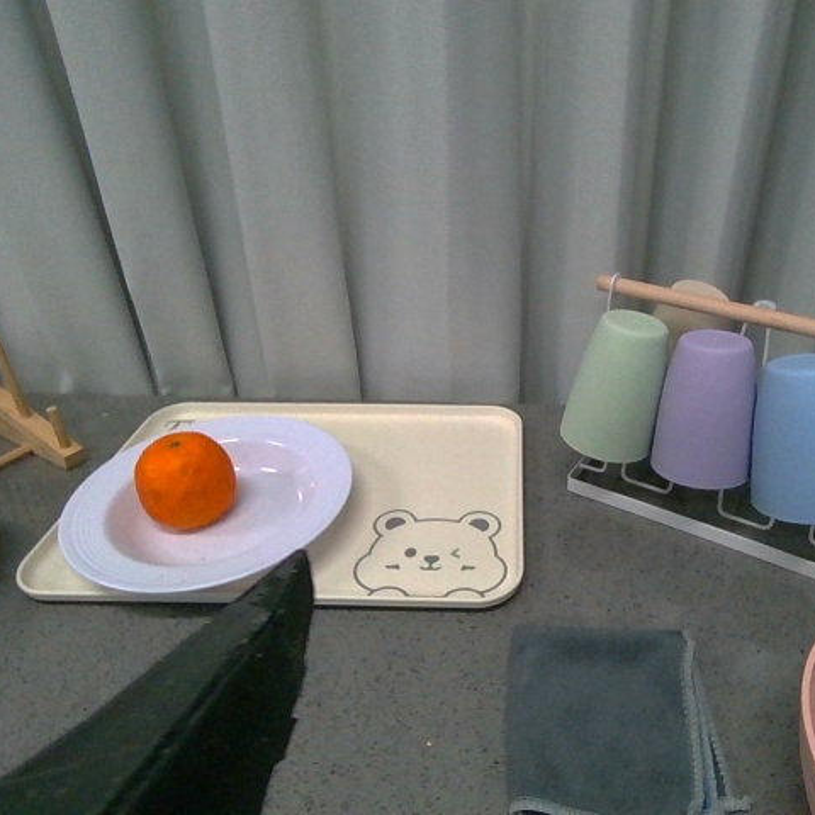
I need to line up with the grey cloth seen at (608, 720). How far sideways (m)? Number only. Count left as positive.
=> -0.056
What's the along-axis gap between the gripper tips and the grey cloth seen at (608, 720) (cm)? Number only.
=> 18.0
